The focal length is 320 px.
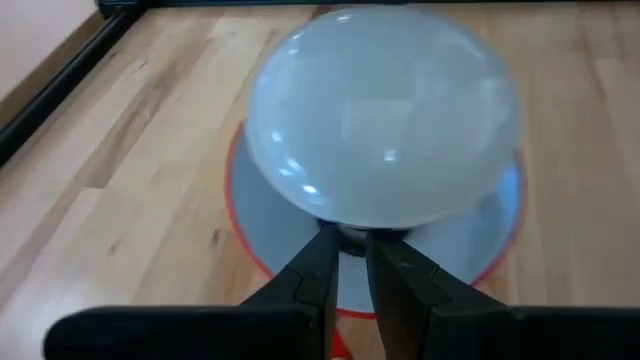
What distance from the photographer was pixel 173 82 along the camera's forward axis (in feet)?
1.342

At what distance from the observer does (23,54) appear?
19.28 inches

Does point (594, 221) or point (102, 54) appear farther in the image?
point (102, 54)

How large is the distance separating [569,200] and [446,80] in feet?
0.727

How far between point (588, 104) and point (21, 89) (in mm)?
688

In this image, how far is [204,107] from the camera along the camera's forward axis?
374mm

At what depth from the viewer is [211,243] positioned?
0.275m

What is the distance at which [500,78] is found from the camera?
0.102m

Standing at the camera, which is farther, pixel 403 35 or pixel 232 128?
pixel 232 128

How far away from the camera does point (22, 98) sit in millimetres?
445

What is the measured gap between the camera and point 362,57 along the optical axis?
0.107 metres

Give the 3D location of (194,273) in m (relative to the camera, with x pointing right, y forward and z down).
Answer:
(-0.104, 0.262, 0.073)

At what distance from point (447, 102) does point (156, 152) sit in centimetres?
32.7

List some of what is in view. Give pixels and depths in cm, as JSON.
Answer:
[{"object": "white lightbulb", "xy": [385, 120], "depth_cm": 9.7}]

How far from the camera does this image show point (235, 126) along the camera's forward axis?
1.144ft

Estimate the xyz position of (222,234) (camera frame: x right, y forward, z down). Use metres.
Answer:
(-0.086, 0.279, 0.044)

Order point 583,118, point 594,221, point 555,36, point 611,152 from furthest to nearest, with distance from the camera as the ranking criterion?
point 555,36
point 583,118
point 611,152
point 594,221
